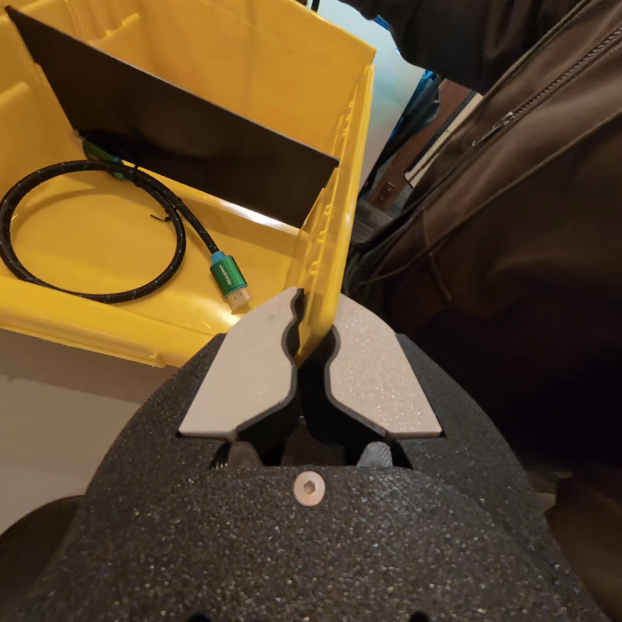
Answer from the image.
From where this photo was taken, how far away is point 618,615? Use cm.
Its depth is about 14.2 centimetres.
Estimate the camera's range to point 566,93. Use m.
It's 0.196 metres away.
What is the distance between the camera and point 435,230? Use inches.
It's roughly 10.8 inches from the lens.
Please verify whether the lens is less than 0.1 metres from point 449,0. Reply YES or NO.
NO
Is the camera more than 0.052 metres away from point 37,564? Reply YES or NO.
YES
